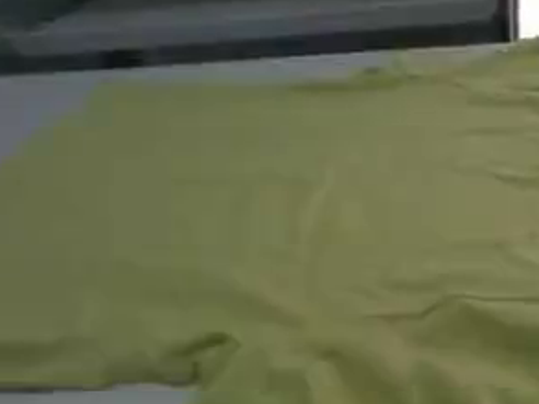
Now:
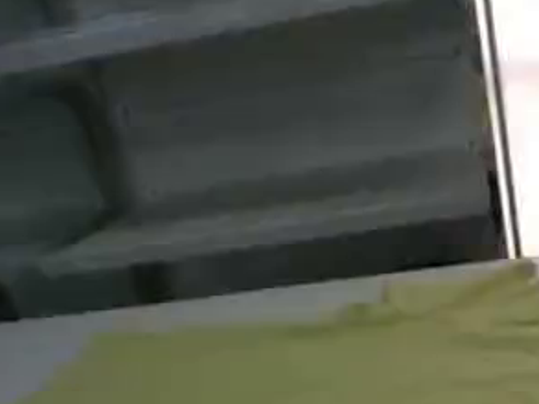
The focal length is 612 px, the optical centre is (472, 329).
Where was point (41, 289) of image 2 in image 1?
[13, 69]
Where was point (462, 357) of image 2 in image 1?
[475, 112]
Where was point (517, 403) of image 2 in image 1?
[530, 146]
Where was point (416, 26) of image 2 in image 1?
out of view
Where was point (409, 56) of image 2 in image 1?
out of view
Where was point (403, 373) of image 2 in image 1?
[417, 123]
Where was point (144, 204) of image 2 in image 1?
out of view
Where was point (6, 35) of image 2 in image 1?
out of view
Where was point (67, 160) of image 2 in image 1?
out of view
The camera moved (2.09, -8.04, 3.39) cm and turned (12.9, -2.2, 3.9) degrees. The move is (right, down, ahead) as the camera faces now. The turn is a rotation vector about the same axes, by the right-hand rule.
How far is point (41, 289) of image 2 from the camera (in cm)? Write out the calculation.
Match in image 1: (13, 69)
Lens distortion: too large to triangulate
Estimated depth ~ 120.7 cm
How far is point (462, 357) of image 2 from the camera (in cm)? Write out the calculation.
Match in image 1: (475, 112)
Lens distortion: small
With the camera's turn undone = (475, 112) rotated by (-12.9, 2.2, -3.9) degrees = (488, 257)
Shift in y = 257 - 357 = -100 px
Pixels from centre = 257 - 329 = -72 px
Depth = (focal length * move down - pixels from centre * move ahead) / shift = (612 * (-8.04) - (-72) * 3.39) / (-100) = (-4920.48 - (-244.08)) / (-100) = -4676.4 / (-100) = 46.8 cm
